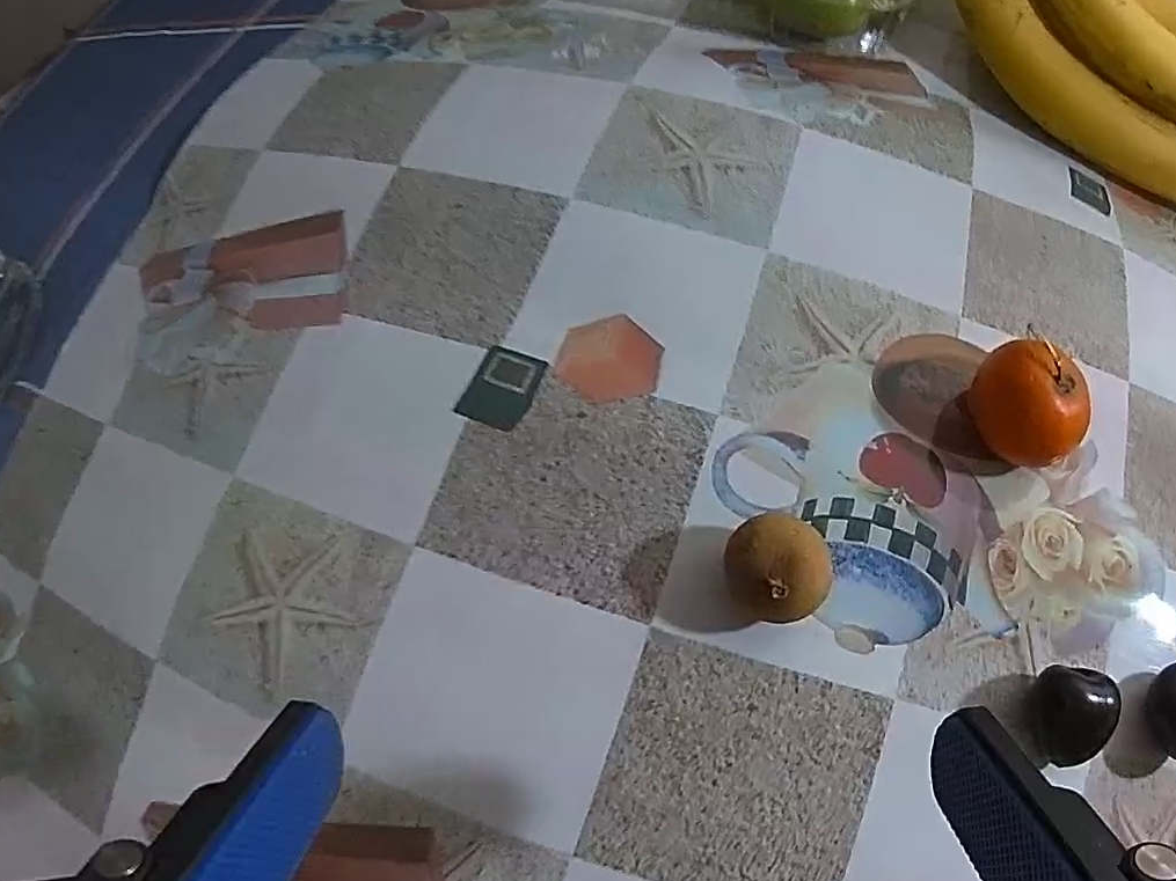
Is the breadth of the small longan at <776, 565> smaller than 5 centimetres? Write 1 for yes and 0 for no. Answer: 1
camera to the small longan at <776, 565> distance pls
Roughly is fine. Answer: 16 centimetres
